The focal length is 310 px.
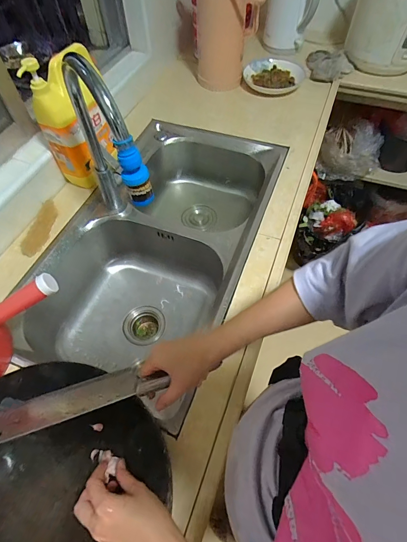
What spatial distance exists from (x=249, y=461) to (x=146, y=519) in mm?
130

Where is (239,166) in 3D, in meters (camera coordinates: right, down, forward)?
(0.110, -0.321, 0.951)

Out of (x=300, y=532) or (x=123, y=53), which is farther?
(x=123, y=53)

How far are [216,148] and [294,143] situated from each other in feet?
1.14

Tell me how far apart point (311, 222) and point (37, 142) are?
1.05 meters

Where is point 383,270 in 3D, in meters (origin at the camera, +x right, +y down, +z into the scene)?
(0.170, -0.001, 0.293)

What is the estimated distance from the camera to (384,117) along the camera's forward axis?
1110mm

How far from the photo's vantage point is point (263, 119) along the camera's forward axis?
43.02 inches

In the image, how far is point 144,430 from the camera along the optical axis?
47.1 cm

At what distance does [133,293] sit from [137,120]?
0.82 metres

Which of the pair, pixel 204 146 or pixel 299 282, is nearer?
pixel 299 282

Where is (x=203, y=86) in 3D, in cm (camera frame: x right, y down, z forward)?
(0.1, -63.4, 106.6)

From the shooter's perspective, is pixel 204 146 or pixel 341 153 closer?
pixel 204 146

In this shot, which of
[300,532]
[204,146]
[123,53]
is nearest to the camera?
[300,532]

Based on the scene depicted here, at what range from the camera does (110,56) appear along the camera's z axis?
1078mm

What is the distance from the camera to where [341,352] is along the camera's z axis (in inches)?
9.73

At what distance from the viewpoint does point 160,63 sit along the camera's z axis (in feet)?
3.41

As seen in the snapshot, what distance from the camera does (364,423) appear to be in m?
0.20

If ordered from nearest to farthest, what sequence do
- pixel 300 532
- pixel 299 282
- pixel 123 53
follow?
1. pixel 300 532
2. pixel 299 282
3. pixel 123 53

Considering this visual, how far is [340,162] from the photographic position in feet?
4.21

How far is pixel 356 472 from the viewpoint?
19.0 cm

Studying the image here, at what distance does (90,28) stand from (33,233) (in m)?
0.79

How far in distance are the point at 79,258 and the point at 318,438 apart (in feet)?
2.20
